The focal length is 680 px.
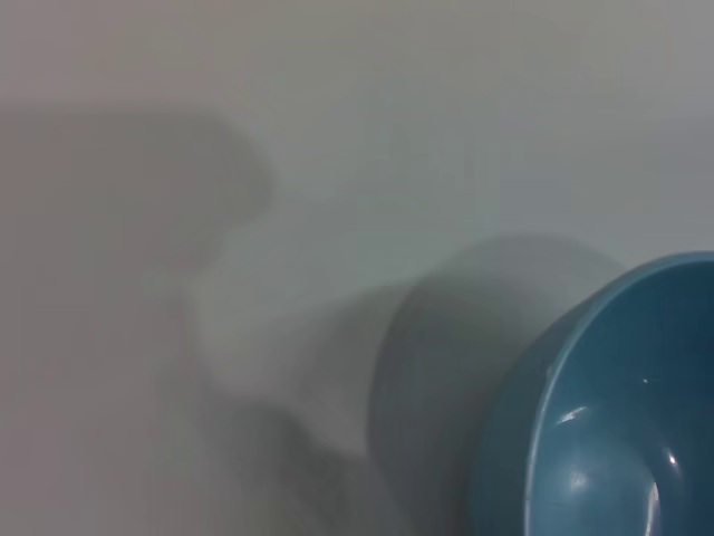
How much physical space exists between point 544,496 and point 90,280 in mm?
152

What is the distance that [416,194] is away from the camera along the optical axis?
0.789ft

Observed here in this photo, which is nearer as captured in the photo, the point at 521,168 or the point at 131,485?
the point at 131,485

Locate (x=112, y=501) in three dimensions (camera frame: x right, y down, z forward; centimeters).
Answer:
(-6.3, 6.1, 18.2)

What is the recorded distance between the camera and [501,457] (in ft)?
0.551

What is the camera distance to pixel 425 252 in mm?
236

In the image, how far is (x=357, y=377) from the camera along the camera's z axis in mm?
215

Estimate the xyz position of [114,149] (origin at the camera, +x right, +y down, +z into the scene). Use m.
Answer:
(-0.071, -0.037, 0.206)

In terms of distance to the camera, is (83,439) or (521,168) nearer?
(83,439)

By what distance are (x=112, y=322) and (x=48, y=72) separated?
78 millimetres

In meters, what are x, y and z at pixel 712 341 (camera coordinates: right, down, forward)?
(0.113, 0.022, 0.214)

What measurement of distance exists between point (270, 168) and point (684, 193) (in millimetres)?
179

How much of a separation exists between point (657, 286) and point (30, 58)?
7.68 inches

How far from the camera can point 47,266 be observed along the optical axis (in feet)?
0.626

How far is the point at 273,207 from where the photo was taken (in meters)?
0.220

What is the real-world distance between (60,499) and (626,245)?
0.216 m

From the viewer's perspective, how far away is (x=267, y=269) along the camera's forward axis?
0.213 m

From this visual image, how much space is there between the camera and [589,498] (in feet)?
0.721

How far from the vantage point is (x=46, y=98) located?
0.664ft
